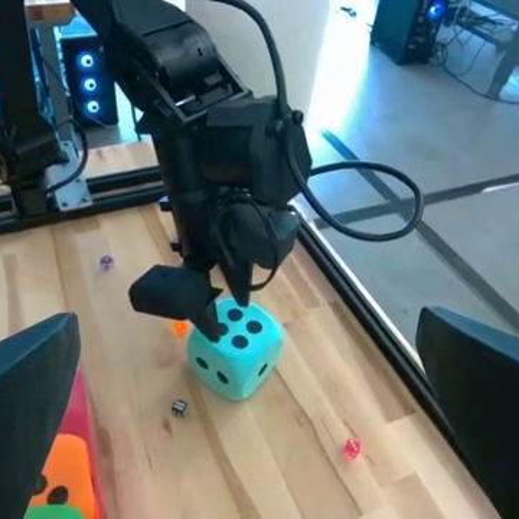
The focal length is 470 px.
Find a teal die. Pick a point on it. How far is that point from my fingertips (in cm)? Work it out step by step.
Where the fingertips would meet: pixel (260, 337), depth ≈ 10.9 cm
Teal die: pixel (232, 362), depth ≈ 47.8 cm
Ahead = object depth − fingertip depth = 47.8 − 10.9 = 36.9 cm
Right of the fingertips ≈ 0.8 cm
Down from the fingertips ≈ 8.8 cm
Distance = √(ahead² + right² + down²) = √(36.9² + 0.8² + 8.8²) = 37.9 cm
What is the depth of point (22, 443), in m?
0.081
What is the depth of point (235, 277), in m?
0.466
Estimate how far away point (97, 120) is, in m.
2.548
